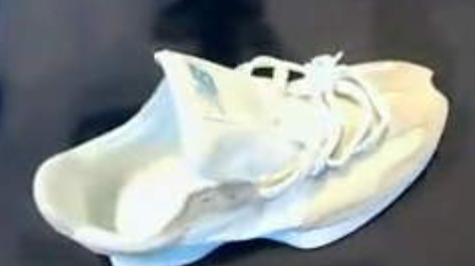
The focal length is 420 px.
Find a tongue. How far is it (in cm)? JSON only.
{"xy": [223, 111], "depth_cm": 19.1}
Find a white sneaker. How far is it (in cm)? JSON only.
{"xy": [289, 157], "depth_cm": 22.5}
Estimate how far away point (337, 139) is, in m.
0.232
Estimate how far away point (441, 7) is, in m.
0.315
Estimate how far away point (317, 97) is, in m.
0.235
